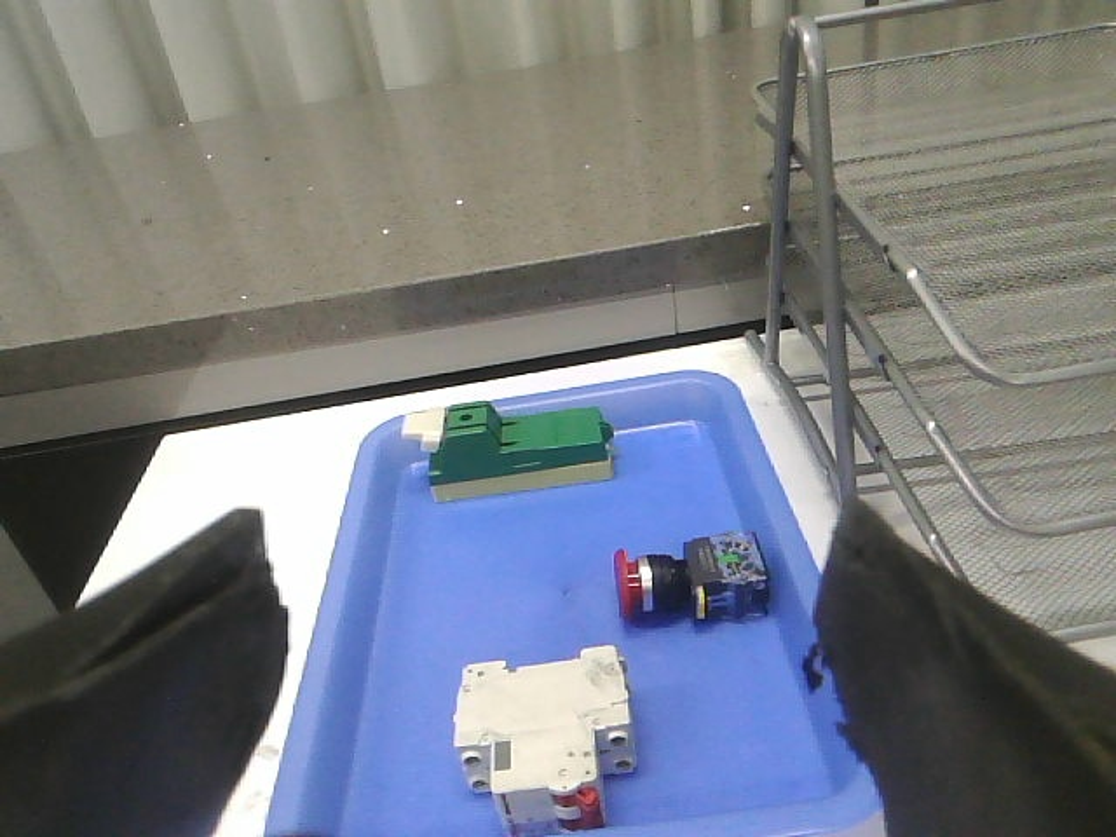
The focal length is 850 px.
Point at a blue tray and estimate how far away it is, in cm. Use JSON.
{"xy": [440, 588], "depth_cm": 49.5}
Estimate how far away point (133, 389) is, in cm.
67.2
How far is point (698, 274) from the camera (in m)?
0.648
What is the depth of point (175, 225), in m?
0.823
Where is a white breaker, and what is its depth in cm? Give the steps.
Location: (541, 731)
Opposite edges: (459, 756), (632, 732)
Apparent span = √((632 - 459)² + (756 - 732)²) = 175 px
Physical span ≈ 7.4 cm
Distance from the camera = focal length · physical span / apparent span = 850 · 7.4 / 175 = 35.9 cm
